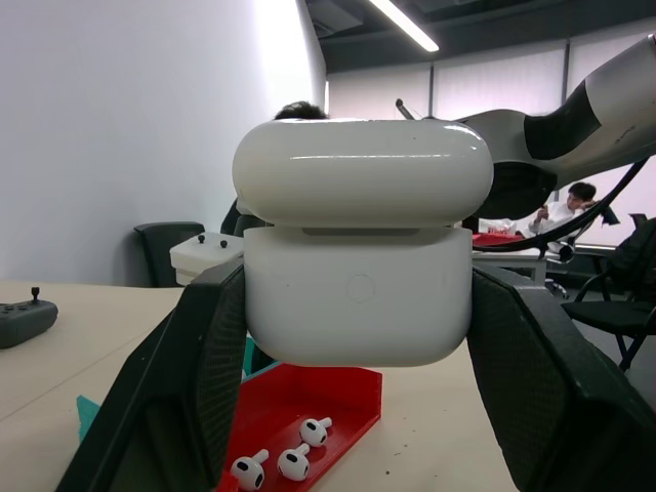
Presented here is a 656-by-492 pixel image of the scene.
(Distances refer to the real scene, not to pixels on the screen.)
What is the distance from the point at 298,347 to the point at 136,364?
1.32 inches

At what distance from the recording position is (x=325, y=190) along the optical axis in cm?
7.7

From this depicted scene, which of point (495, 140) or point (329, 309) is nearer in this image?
point (329, 309)

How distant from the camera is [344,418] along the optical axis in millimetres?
315

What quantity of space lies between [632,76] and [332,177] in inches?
10.88

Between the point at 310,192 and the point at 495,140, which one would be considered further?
the point at 495,140

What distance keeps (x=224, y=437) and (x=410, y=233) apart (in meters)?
0.055

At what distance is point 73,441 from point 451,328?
0.317 meters

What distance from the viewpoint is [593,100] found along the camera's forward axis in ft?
0.878

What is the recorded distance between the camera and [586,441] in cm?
6.1

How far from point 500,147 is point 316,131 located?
27.1 centimetres

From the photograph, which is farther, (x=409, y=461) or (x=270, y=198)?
(x=409, y=461)

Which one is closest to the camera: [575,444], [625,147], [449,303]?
[575,444]

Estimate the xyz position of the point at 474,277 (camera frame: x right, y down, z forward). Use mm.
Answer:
(33, 7, 92)

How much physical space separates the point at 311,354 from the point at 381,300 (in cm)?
1.9

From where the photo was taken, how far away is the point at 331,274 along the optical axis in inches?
3.37

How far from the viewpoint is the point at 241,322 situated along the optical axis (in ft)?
0.288

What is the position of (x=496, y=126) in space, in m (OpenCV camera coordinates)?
(0.131, -0.094, 0.311)

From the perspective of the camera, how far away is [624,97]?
0.254 metres

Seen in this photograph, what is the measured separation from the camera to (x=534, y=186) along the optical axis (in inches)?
12.54

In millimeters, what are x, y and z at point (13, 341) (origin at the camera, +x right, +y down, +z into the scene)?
(-363, 110, 461)

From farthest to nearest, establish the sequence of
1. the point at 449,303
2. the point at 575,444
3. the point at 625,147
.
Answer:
the point at 625,147, the point at 449,303, the point at 575,444

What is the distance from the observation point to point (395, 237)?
0.087 metres
